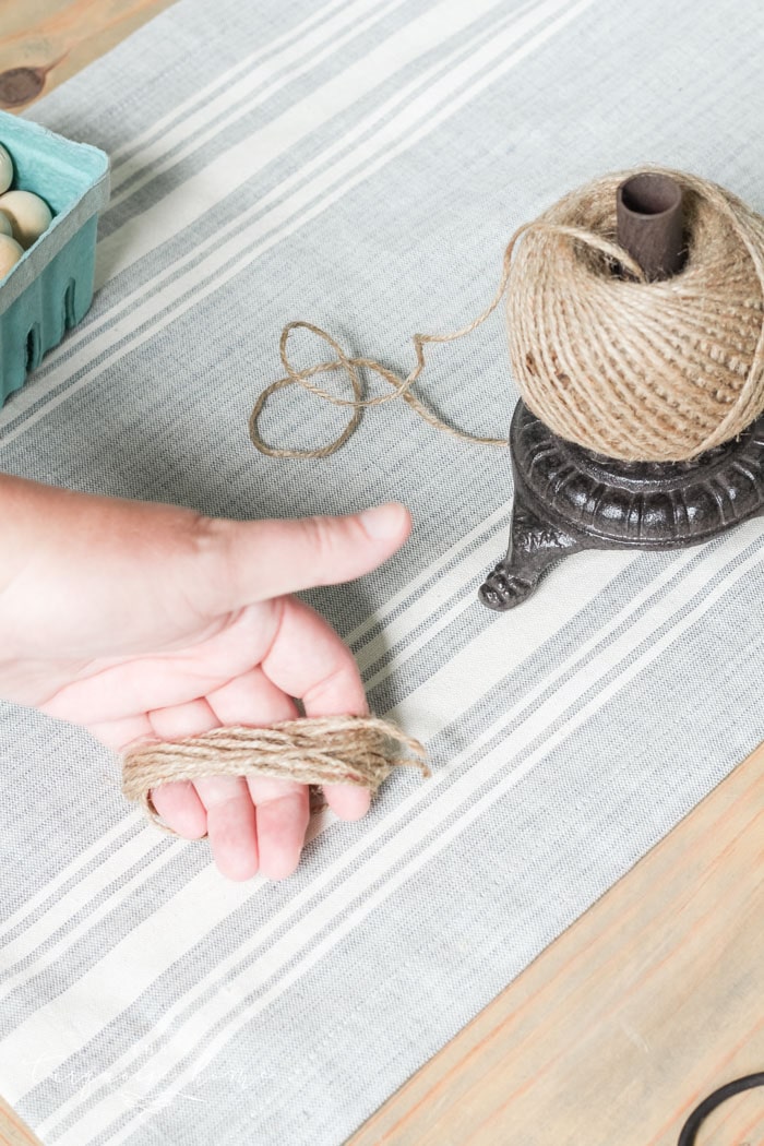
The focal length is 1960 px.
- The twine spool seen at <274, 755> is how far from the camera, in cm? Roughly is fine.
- 65 centimetres
